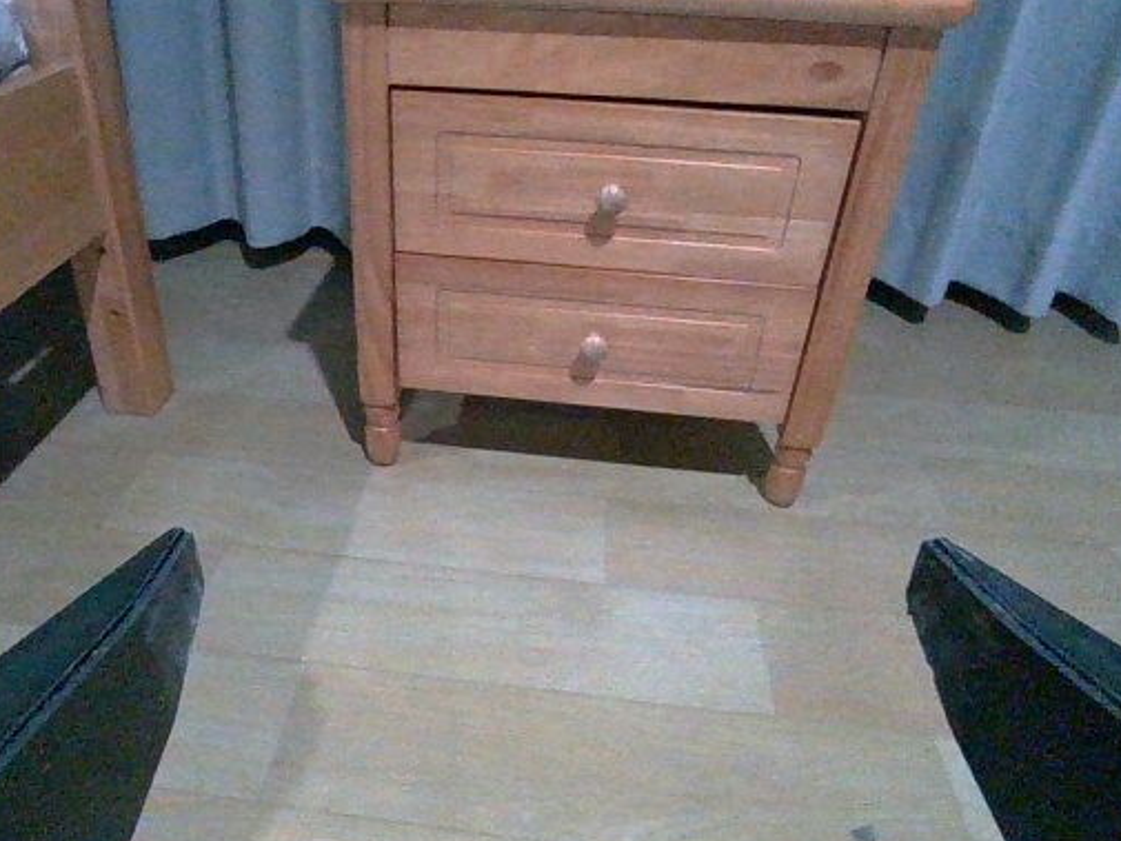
Find the true width of the drawer at [540, 180].
0.133 metres

What's the distance to the drawer at [540, 180] from the camera position?
0.722 metres

What's the real length of the drawer at [540, 180], longest dimension?
0.358 metres

